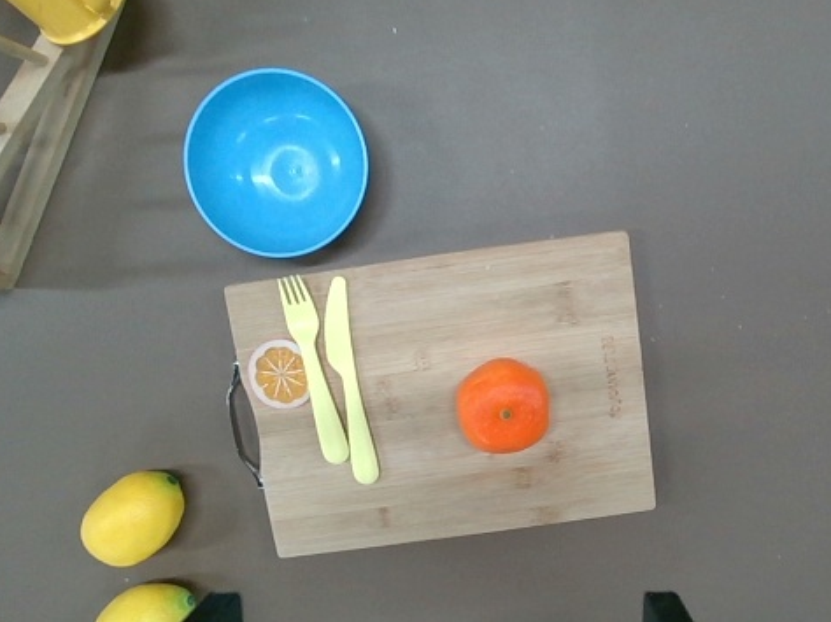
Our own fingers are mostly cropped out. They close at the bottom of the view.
Move the jaws to point at the cutting board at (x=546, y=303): how far each way in millimetres? Roughly is fine.
Right 57 millimetres, then up 66 millimetres
Tell me the sideways offset of the orange at (x=504, y=396) relative to the end effector. (Unit: millimetres) Roughly is fine.
Right 22 millimetres
According to the camera on the gripper, do we move up or down to point at the yellow plastic fork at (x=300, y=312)?
Up
Estimate the left/right move needed to align the gripper with the yellow plastic fork. (Unit: millimetres) Roughly is fine.
Left 140 millimetres
